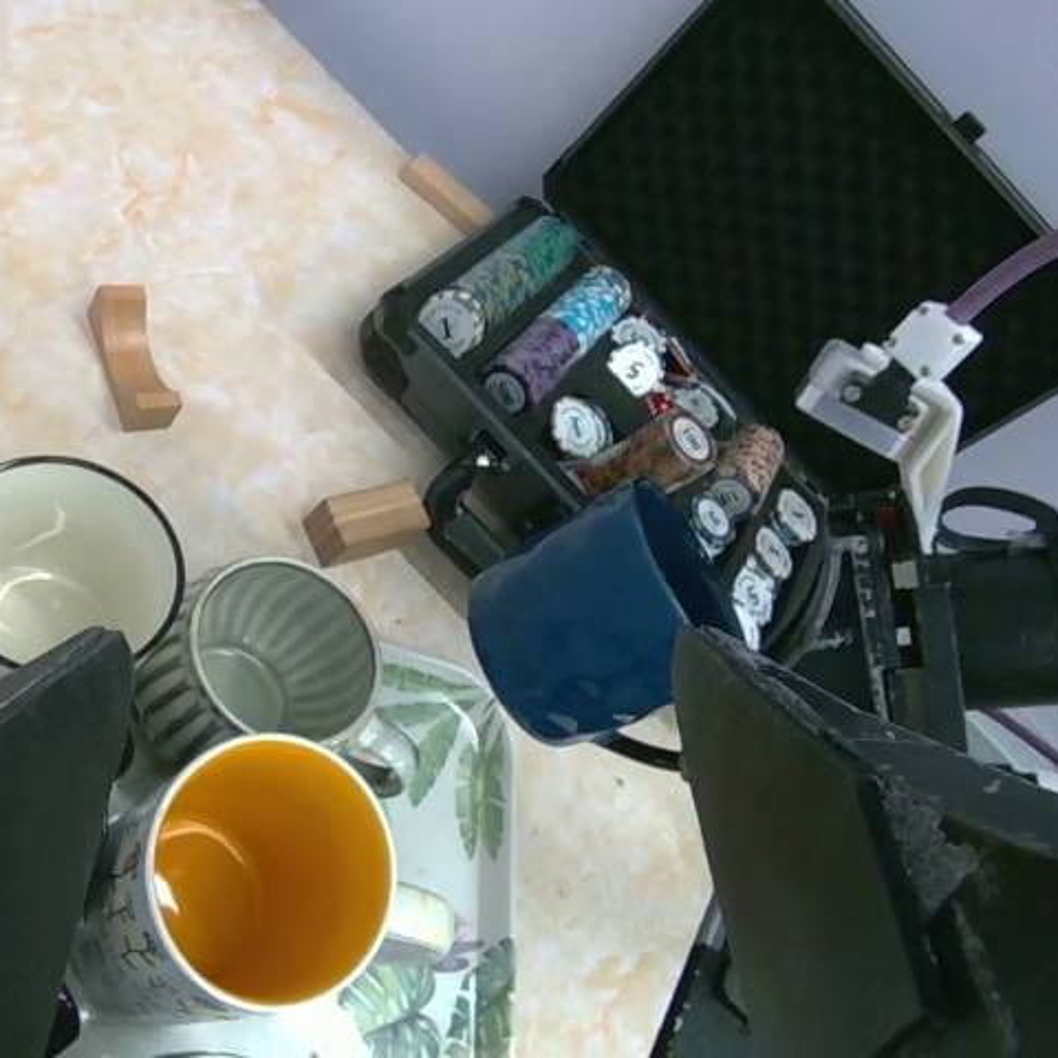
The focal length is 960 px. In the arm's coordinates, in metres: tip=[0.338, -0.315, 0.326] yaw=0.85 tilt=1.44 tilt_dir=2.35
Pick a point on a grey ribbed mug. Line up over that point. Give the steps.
Grey ribbed mug: at (263, 662)
Going straight down, the gripper lands at: (125, 875)
Error right in the image ≈ 0.075 m
Error up in the image ≈ 0.128 m
Image right, in the arm's axes = (cos(yaw), sin(yaw)) = (cos(0.85), sin(0.85)) = (0.660, 0.751)
Image up, in the arm's axes = (-sin(yaw), cos(yaw)) = (-0.751, 0.660)
Move = error right × image right + error up × image up = 0.075 × (0.660, 0.751) + 0.128 × (-0.751, 0.660) = (-0.047, 0.141) m
Target = tip + move = (0.338, -0.315) + (-0.047, 0.141) = (0.291, -0.174) m
Length of the move = √((-0.047)² + 0.141²) = 0.149 m
Lined up to begin with (within 0.02 m)? 0.149 ≥ 0.02, so no
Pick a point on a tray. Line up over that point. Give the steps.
Tray: at (419, 1012)
Going straight down, the gripper lands at: (125, 875)
Error right in the image ≈ 0.169 m
Error up in the image ≈ -0.021 m
Image right, in the arm's axes = (cos(yaw), sin(yaw)) = (cos(0.85), sin(0.85)) = (0.660, 0.751)
Image up, in the arm's axes = (-sin(yaw), cos(yaw)) = (-0.751, 0.660)
Move = error right × image right + error up × image up = 0.169 × (0.660, 0.751) + (-0.021) × (-0.751, 0.660) = (0.127, 0.113) m
Target = tip + move = (0.338, -0.315) + (0.127, 0.113) = (0.465, -0.202) m
Length of the move = √(0.127² + 0.113²) = 0.170 m
Lined up to begin with (within 0.02 m)? 0.170 ≥ 0.02, so no
